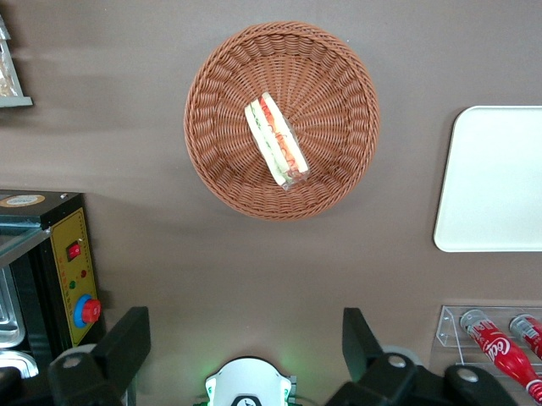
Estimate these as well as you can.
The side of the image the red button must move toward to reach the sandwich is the right.
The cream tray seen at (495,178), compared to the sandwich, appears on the right side in the image.
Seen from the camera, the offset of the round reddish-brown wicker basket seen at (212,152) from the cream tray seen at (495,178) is 493mm left, 37mm up and 42mm back.
